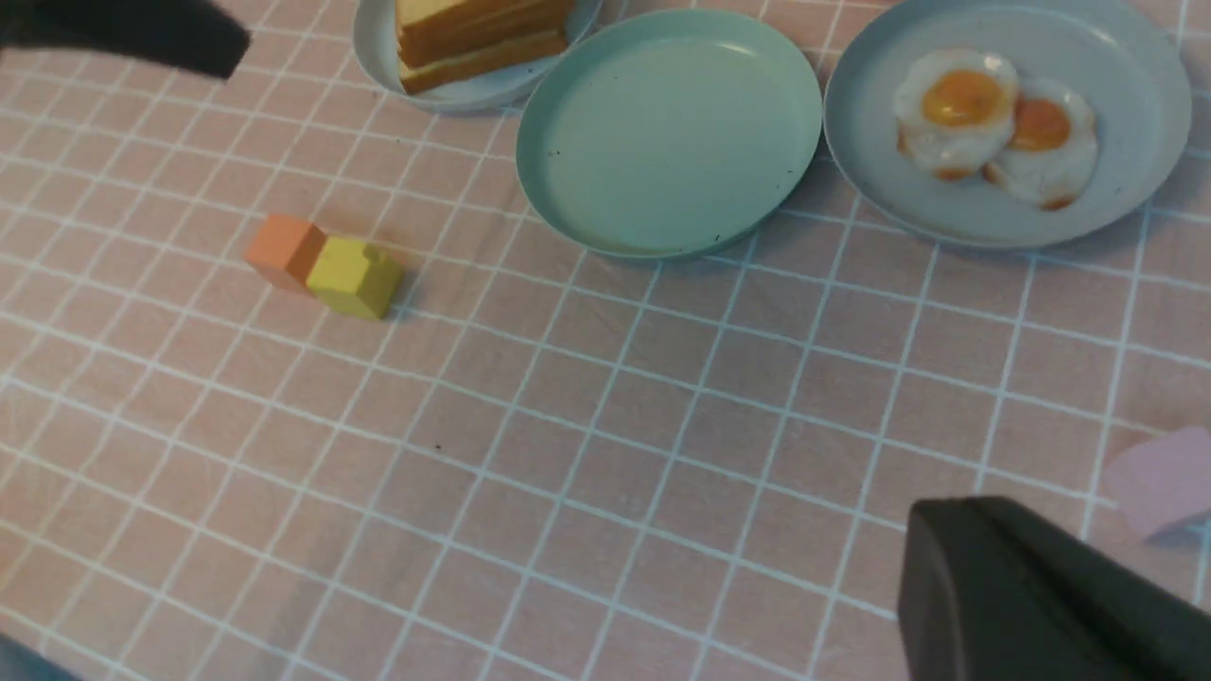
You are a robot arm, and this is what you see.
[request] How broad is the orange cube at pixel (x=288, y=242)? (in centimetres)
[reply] I'd say 4.0 centimetres.
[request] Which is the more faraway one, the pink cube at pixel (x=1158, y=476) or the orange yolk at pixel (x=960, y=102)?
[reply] The orange yolk, I'd say.
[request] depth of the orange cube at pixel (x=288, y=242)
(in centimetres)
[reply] About 51.7 centimetres.
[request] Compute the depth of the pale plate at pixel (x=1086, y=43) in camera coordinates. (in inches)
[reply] I'd estimate 19.4 inches.
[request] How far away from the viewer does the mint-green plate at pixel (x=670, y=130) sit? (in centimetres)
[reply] The depth is 53.7 centimetres.
